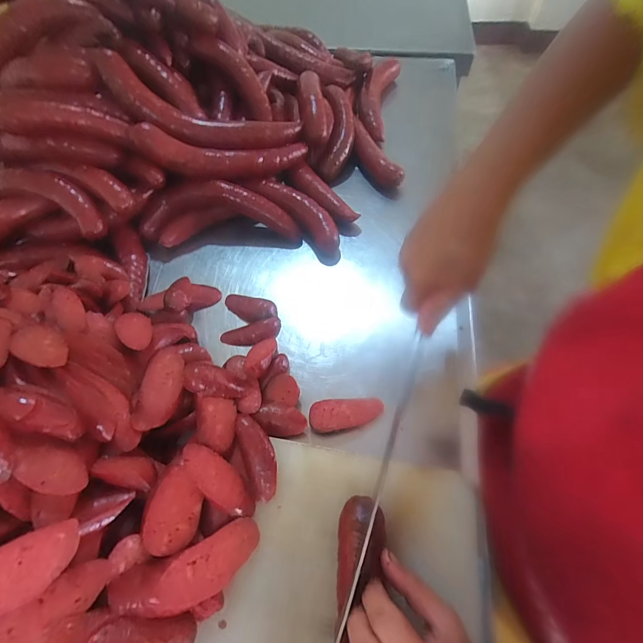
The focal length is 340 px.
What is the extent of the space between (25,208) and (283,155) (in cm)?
37.7

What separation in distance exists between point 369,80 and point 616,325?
78.6cm

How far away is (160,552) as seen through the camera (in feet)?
0.874

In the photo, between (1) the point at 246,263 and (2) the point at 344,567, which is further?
(1) the point at 246,263

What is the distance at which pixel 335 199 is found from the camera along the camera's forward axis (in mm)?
529

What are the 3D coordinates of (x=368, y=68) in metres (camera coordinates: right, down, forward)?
(0.099, -0.536, 0.720)

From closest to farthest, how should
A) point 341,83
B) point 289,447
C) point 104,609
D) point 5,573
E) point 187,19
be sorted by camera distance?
point 5,573 → point 104,609 → point 289,447 → point 187,19 → point 341,83

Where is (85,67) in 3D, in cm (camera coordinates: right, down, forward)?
(-32.2, -34.6, 46.3)

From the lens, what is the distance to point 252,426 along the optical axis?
1.095 ft

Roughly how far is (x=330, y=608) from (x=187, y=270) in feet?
1.487

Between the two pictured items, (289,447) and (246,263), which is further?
(246,263)

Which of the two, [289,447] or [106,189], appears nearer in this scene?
[289,447]

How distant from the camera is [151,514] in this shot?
27.5 cm

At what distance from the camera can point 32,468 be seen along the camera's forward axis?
25.4 cm

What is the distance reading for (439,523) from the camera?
12.35 inches

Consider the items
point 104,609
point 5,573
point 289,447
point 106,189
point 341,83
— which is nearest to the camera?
point 5,573

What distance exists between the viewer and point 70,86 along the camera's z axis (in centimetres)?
47.1

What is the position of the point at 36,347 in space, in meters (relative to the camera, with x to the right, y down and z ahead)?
(-0.263, 0.024, 0.314)

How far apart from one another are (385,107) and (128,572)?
1010 millimetres

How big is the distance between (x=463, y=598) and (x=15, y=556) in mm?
334

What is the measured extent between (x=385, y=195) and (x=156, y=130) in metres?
0.360

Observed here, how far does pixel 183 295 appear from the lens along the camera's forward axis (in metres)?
0.445

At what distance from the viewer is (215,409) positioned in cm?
34.0
